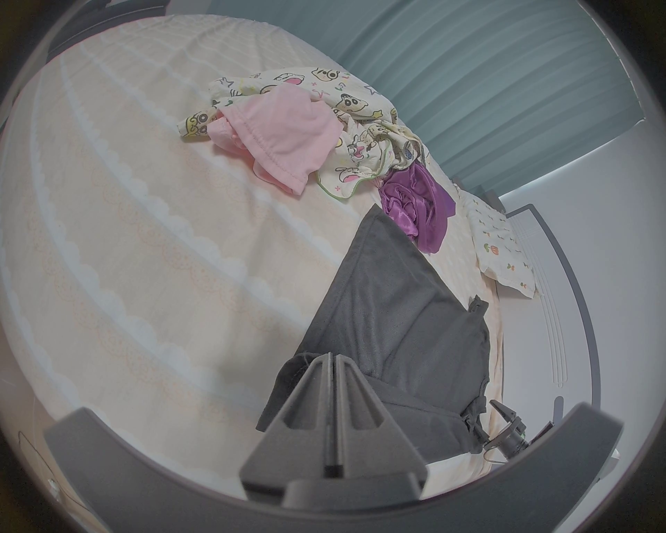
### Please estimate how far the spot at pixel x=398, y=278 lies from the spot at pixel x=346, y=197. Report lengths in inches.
5.2

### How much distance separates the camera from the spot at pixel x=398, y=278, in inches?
9.5

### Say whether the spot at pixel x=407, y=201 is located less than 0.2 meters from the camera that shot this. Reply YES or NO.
NO.

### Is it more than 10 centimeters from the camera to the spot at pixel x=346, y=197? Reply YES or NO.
YES.

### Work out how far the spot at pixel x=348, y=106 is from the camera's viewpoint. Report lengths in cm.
20.9

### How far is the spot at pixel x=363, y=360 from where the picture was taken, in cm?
16.8

